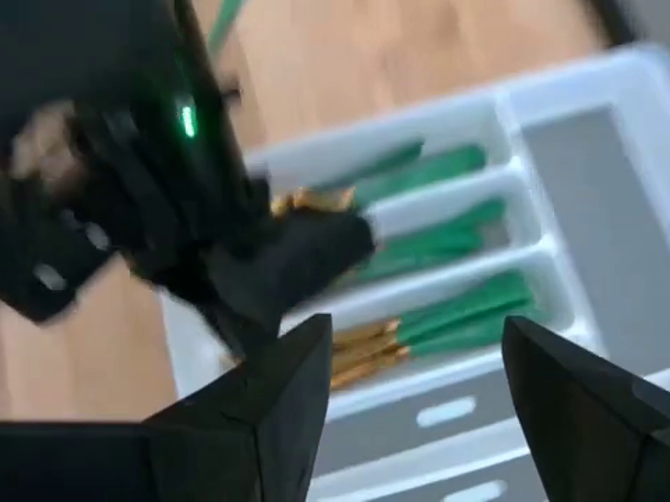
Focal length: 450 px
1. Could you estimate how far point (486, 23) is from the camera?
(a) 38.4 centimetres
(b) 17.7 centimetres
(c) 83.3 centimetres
(a) 38.4 centimetres
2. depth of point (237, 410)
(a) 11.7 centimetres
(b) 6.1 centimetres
(b) 6.1 centimetres
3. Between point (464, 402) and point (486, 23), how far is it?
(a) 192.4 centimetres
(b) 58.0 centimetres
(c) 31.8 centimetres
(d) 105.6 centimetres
(c) 31.8 centimetres
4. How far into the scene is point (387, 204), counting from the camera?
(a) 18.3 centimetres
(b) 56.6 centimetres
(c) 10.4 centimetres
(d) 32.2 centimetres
(d) 32.2 centimetres
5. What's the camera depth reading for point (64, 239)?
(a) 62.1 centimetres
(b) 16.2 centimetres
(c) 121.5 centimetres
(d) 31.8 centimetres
(b) 16.2 centimetres
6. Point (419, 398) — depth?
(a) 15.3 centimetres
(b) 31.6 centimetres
(b) 31.6 centimetres
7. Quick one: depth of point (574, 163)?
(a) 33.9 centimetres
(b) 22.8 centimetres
(a) 33.9 centimetres
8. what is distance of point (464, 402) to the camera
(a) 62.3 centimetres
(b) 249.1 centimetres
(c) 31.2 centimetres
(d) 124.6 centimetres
(c) 31.2 centimetres
